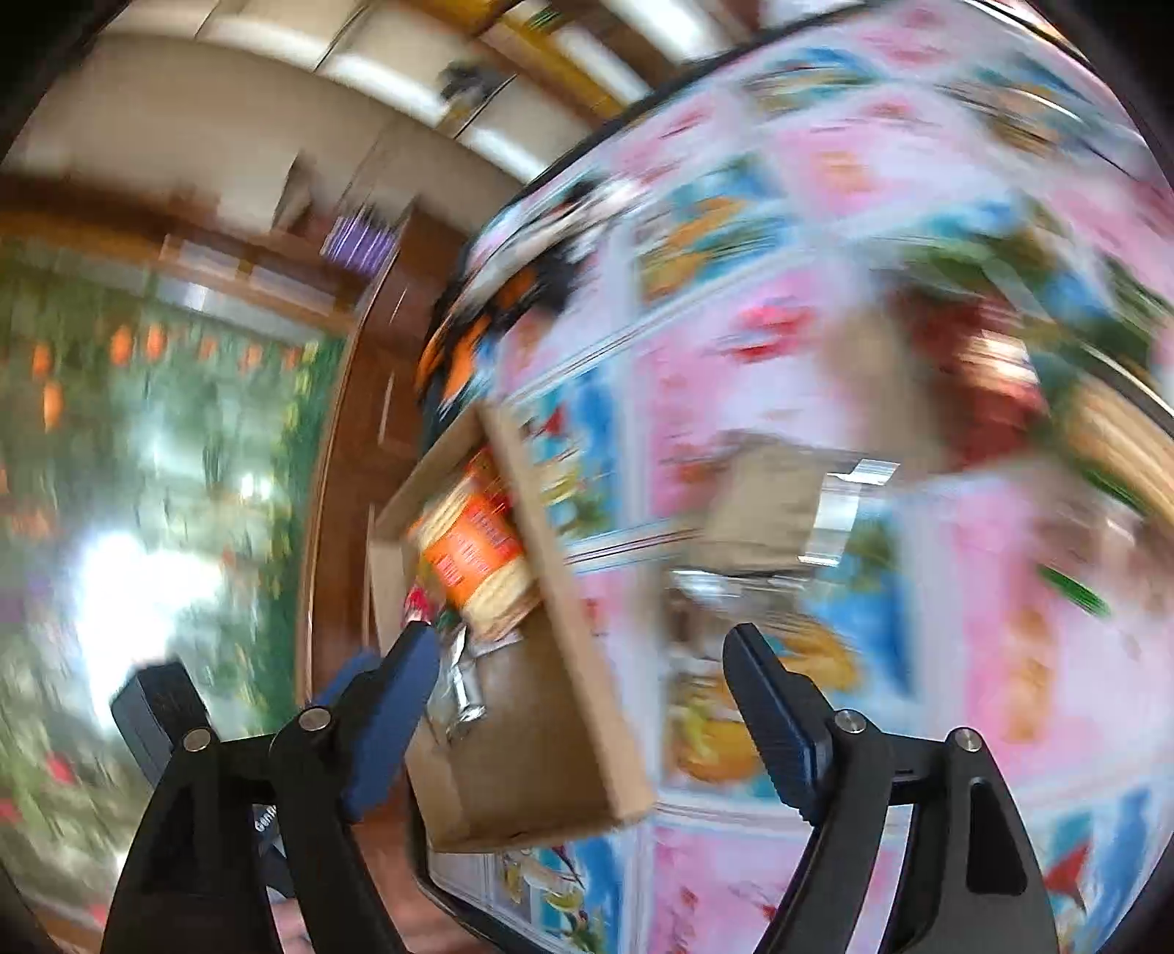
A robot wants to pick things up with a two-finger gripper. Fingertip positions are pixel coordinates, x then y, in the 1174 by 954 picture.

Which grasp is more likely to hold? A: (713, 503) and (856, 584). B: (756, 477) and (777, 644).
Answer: A

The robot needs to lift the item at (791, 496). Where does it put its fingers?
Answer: [[740, 628], [804, 445]]

